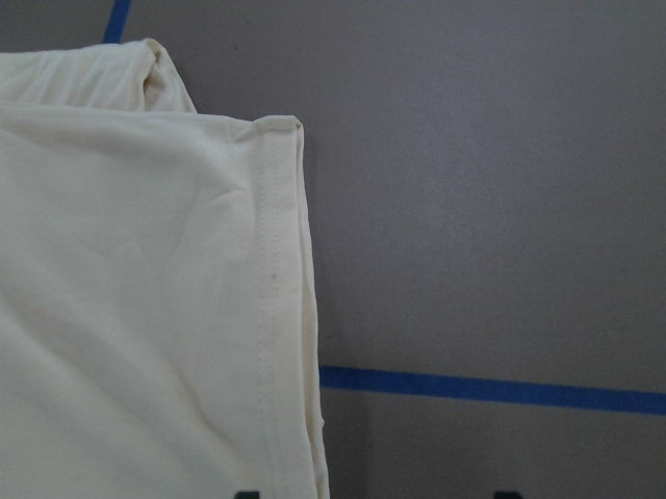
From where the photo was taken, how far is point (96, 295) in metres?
0.230

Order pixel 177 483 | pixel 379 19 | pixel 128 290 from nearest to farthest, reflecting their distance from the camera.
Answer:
pixel 177 483, pixel 128 290, pixel 379 19

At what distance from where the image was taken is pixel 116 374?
0.707 feet

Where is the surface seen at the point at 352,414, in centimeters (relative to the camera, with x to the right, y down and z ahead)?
(0.8, 7.7, 22.1)

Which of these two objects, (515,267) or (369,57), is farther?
(369,57)

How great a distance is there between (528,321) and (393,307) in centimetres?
6.7

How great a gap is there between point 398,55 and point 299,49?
0.198 ft

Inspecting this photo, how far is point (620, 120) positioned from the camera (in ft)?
0.928

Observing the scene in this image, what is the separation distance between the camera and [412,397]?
0.225m

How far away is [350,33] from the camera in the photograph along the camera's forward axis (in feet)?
0.977

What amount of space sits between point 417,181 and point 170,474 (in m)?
0.186

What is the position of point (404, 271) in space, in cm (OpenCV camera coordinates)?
(3.6, 1.2, 24.6)

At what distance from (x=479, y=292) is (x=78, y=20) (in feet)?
0.946

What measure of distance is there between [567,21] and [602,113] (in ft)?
0.232

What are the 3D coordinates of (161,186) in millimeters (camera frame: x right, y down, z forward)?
(-91, -33, 255)

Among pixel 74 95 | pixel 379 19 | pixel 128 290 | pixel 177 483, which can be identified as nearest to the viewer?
pixel 177 483

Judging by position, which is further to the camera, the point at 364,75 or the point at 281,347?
the point at 364,75

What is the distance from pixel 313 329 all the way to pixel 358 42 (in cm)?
18.1

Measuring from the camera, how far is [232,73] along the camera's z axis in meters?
0.285

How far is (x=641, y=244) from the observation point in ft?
0.839

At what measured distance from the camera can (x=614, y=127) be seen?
0.281m

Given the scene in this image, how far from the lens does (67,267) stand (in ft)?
0.769

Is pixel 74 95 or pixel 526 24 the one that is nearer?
pixel 74 95
